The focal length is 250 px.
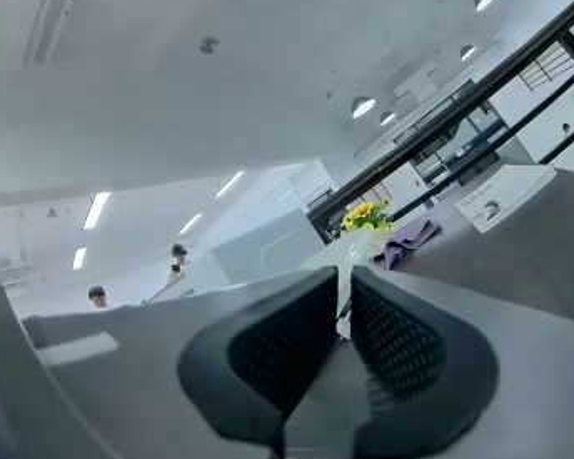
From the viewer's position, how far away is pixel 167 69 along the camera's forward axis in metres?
2.614

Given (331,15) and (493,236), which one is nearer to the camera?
(493,236)

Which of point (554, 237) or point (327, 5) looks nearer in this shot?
point (554, 237)

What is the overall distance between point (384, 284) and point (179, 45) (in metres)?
3.340

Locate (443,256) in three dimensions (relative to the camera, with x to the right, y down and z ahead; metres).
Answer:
(0.292, 0.067, 0.439)

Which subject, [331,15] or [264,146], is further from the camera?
[264,146]

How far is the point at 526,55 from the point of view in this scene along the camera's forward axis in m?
0.491

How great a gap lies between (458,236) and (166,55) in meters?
3.310

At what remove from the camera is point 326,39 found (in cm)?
306.8

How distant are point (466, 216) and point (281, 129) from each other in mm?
4143

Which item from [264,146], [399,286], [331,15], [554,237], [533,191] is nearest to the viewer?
[399,286]

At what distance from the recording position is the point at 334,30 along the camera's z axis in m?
2.948

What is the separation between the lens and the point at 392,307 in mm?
83

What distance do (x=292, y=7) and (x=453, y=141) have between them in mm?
5655

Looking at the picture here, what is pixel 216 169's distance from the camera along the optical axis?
3044 millimetres

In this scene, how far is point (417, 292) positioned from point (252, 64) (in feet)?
12.422

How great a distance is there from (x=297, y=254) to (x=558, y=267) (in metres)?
0.431

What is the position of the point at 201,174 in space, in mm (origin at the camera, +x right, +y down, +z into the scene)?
(-1019, -602, 2954)

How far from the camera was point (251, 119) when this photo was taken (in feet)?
12.110

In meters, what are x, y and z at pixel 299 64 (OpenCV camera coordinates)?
(0.097, -2.540, 3.394)

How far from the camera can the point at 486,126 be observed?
16.334 feet

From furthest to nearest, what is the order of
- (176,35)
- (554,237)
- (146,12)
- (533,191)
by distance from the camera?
(176,35) → (146,12) → (533,191) → (554,237)

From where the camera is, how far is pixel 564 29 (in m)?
0.360
